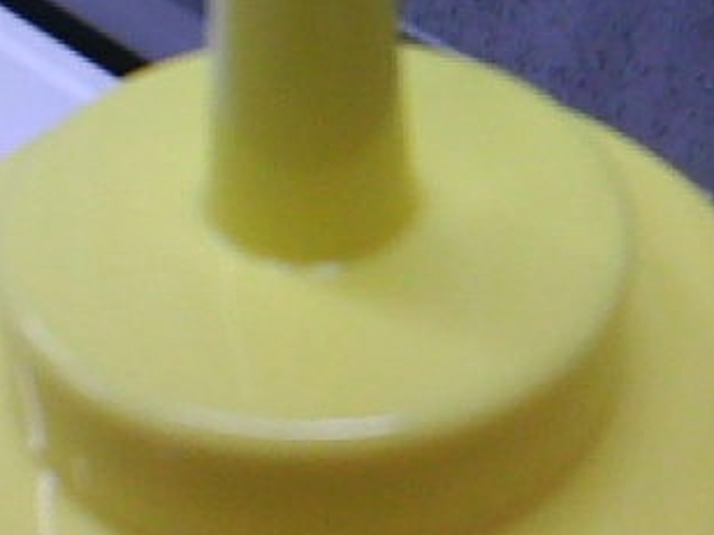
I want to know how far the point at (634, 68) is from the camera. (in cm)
41.6 cm
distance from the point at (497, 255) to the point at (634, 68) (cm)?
37.4 cm
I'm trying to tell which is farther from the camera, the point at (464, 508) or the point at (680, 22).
the point at (680, 22)
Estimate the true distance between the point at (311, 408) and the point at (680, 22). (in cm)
43.1 cm
